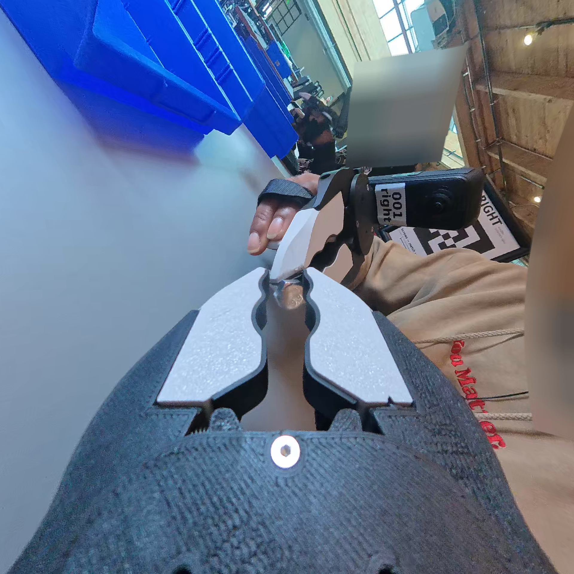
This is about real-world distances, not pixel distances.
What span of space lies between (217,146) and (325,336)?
1.233ft

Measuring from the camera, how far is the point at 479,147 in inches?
180.99

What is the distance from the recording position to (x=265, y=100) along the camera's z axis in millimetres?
594

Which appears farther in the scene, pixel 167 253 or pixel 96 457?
pixel 167 253

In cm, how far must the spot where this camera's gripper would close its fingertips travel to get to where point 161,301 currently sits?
8.8

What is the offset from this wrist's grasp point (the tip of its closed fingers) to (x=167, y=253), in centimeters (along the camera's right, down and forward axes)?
(-9.1, -1.7, 4.1)

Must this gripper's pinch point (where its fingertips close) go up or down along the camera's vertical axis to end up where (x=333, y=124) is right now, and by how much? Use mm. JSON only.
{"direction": "up", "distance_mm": 634}

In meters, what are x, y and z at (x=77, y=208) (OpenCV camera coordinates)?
(-0.126, -0.047, 0.144)

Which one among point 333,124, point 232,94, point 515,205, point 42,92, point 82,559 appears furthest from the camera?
point 515,205

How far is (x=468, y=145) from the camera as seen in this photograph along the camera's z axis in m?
4.551

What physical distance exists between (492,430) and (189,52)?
1.826 ft

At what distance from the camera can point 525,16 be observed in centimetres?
288.2

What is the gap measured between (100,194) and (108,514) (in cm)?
18.3

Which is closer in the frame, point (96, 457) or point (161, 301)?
point (96, 457)

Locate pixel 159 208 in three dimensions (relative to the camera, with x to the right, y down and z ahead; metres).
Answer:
(-0.106, -0.065, 0.200)

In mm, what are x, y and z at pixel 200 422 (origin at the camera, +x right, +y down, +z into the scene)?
(-22, 35, 62)

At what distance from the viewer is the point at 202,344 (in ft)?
0.261

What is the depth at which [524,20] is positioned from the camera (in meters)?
2.911

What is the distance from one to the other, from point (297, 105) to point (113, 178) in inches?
32.44

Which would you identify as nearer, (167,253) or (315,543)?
(315,543)

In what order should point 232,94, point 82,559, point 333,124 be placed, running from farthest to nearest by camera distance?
point 333,124
point 232,94
point 82,559

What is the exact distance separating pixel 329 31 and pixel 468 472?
7027 millimetres

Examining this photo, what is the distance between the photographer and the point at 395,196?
21.5 centimetres

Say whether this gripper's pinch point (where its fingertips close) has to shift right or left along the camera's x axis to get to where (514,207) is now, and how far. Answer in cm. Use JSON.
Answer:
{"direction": "right", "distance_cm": 452.5}

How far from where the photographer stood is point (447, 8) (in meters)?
3.185

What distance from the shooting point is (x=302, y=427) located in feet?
0.724

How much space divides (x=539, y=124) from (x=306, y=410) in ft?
17.755
